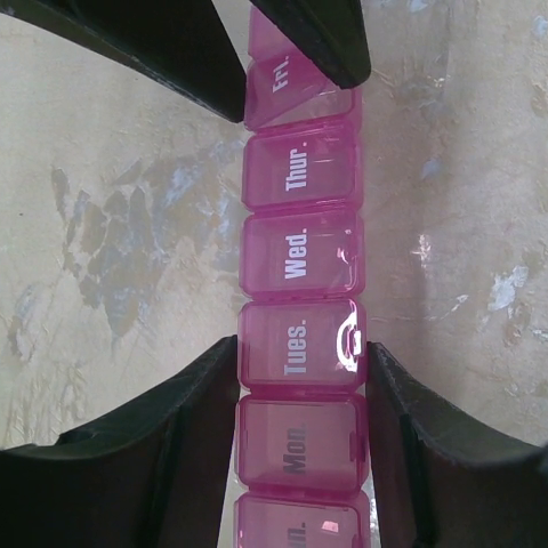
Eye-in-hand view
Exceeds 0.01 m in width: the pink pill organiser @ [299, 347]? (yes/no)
Yes.

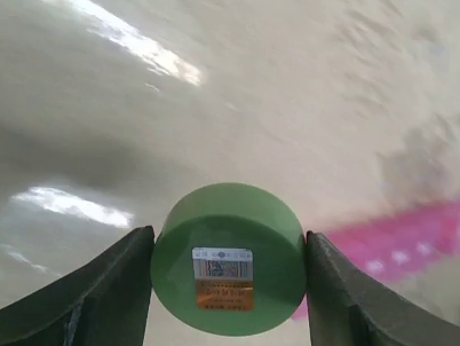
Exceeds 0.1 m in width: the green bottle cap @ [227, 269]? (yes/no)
No.

